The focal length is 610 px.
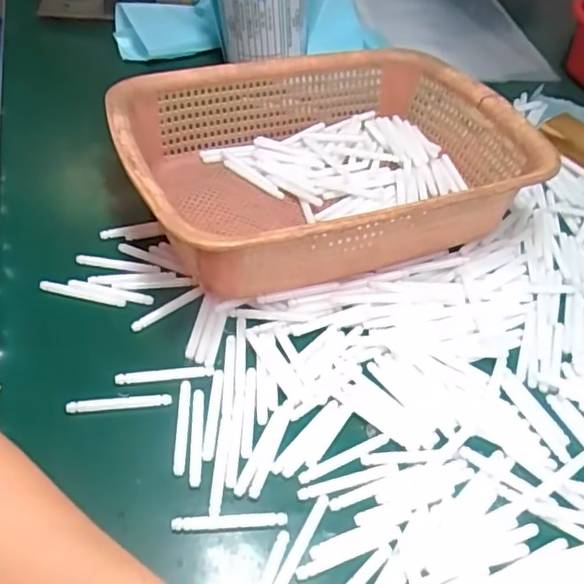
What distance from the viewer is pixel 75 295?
0.403 meters

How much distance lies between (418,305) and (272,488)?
0.160 metres

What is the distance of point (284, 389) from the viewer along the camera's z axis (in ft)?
1.188

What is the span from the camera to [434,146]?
52.1 centimetres

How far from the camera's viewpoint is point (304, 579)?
294 millimetres

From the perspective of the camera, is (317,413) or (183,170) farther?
(183,170)

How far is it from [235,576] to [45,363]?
0.170m

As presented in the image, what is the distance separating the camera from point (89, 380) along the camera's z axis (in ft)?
1.172

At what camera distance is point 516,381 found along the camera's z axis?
38.0cm

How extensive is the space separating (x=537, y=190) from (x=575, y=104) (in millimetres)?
170

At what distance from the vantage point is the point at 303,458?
0.335 m

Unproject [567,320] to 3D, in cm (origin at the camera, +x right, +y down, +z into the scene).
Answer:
(19.0, 2.0, 41.8)

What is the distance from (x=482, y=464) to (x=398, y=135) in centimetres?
30.4

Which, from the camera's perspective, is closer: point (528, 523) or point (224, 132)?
point (528, 523)

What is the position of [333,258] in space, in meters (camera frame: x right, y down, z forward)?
(0.027, -0.021, 0.388)

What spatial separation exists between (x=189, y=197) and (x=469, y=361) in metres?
0.233

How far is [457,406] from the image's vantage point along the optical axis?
36.0 cm

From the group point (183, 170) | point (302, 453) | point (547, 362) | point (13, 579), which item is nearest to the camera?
point (13, 579)

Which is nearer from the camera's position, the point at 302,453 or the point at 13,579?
the point at 13,579

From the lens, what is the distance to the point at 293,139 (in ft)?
1.719

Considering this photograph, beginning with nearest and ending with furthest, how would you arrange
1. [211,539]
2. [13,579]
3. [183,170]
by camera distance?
[13,579], [211,539], [183,170]

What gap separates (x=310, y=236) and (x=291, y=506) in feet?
0.493

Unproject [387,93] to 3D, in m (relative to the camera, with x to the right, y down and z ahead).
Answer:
(0.084, -0.176, 0.536)
